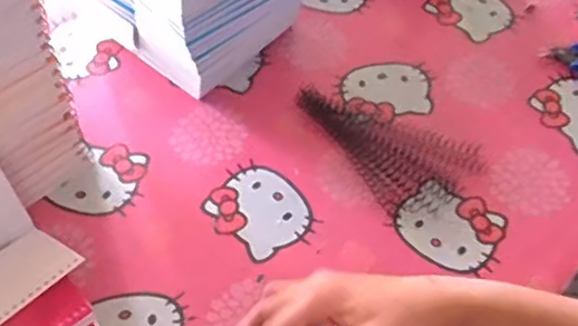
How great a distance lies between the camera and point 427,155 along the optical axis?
546 millimetres

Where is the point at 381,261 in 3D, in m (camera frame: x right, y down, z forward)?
(0.070, 0.076, 0.497)

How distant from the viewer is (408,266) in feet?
1.636

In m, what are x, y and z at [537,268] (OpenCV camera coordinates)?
(0.189, 0.081, 0.500)

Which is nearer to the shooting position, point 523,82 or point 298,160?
point 298,160

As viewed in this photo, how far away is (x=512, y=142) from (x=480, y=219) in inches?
3.40

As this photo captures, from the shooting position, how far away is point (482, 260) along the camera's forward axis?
0.506 m

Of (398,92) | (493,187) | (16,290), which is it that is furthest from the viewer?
(398,92)

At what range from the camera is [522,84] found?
24.25 inches

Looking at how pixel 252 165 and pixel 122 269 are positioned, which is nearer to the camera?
pixel 122 269

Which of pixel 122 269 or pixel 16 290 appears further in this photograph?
pixel 122 269

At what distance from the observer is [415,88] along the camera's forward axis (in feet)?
1.979

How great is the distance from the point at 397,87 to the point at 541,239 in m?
0.185

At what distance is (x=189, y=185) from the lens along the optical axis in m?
0.531

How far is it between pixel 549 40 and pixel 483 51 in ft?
0.215

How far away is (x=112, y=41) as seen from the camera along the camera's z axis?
2.026 feet

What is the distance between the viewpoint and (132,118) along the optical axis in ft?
1.862

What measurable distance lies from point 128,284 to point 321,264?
14.8 centimetres

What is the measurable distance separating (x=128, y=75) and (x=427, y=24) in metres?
0.297

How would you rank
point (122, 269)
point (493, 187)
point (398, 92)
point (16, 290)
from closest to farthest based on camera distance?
point (16, 290), point (122, 269), point (493, 187), point (398, 92)

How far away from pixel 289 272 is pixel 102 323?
5.64 inches

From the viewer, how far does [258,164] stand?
547 millimetres

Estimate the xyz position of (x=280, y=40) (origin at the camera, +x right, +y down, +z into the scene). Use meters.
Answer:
(-0.009, -0.118, 0.630)
